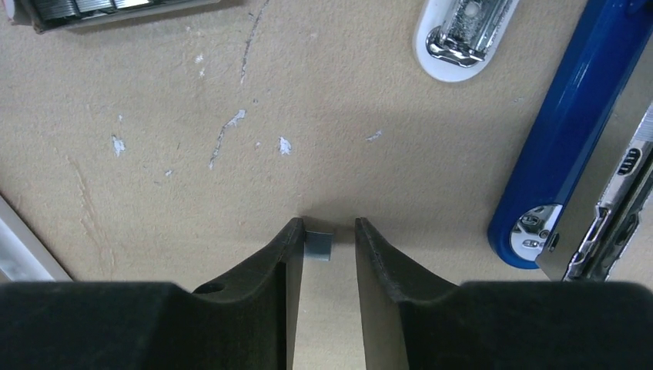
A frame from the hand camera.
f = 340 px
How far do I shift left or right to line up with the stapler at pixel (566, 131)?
0.087 m to the right
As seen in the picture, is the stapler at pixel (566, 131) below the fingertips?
no
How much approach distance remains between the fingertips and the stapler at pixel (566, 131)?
0.011 m
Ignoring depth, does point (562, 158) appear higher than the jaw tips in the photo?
yes
